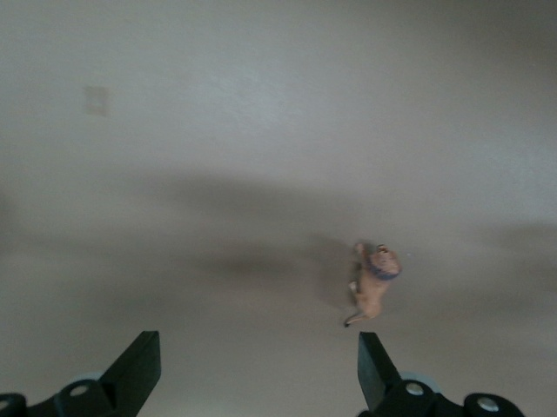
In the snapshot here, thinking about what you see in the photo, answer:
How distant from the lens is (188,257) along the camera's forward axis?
402mm

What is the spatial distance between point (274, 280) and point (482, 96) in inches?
13.02

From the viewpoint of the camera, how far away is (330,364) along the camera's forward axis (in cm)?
45.4

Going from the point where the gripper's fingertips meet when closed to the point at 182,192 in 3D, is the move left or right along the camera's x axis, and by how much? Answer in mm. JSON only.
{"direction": "left", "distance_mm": 102}

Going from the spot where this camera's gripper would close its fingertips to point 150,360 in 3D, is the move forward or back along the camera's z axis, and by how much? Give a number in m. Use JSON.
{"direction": "back", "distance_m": 0.023}

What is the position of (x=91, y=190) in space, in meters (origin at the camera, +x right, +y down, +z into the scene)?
(-0.211, -0.024, 0.374)

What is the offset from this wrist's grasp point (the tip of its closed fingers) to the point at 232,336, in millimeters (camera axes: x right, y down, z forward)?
(-52, 97, 266)

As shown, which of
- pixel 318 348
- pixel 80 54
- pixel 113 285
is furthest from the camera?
pixel 318 348

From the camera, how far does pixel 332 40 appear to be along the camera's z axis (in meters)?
0.36

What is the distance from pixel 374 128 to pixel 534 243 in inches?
10.77

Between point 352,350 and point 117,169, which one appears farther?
point 352,350

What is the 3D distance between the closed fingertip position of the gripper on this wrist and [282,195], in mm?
247

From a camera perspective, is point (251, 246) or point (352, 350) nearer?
point (251, 246)

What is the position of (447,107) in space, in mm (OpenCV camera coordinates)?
(195, -123, 392)

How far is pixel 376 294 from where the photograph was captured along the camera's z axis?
0.38 m

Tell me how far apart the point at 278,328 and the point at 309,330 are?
40mm

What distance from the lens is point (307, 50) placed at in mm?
364

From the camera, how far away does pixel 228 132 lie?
374 mm

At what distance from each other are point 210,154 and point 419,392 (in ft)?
1.07

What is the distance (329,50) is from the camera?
366mm

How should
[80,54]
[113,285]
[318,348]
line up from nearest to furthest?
[80,54], [113,285], [318,348]

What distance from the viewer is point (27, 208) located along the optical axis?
0.37 metres

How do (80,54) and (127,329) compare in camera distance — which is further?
(127,329)

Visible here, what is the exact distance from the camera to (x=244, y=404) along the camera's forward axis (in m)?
0.45

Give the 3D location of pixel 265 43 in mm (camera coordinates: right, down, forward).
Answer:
(-16, -181, 358)

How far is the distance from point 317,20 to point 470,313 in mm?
421

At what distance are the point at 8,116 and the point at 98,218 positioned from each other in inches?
5.34
